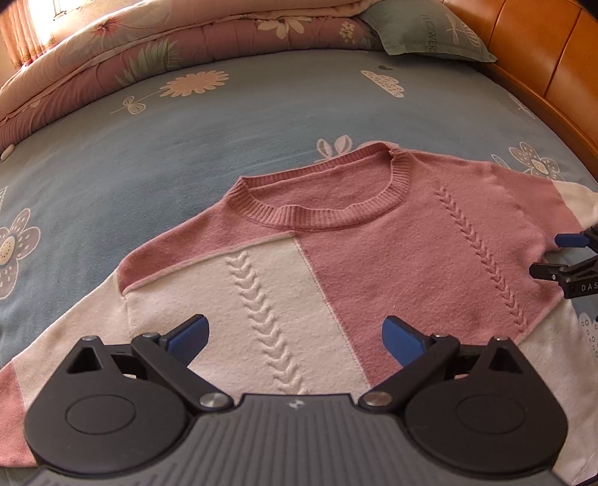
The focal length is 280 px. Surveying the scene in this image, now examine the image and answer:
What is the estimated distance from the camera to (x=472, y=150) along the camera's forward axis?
366 millimetres

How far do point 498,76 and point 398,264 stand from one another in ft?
2.851

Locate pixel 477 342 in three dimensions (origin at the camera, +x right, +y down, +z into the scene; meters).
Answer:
(0.165, 0.082, 0.204)

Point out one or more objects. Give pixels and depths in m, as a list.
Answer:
- blue flower-print bedsheet [224,123]: 0.378 m
- folded pink quilt [157,49]: 0.475 m

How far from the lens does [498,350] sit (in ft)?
0.252

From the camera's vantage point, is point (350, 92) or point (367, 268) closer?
point (367, 268)

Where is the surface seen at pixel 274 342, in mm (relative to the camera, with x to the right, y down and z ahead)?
(-17, 70, 211)

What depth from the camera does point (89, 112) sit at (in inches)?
18.02

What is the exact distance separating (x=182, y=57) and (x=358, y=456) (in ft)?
2.490

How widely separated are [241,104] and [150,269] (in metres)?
0.321

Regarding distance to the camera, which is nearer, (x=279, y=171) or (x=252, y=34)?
(x=279, y=171)

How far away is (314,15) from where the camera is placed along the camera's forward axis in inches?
21.84

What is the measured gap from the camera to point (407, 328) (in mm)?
125

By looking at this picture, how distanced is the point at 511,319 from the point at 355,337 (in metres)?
0.168

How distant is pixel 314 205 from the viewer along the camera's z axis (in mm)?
291

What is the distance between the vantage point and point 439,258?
0.822 feet

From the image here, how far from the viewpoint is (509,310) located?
0.709 ft

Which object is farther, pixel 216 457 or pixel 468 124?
pixel 468 124
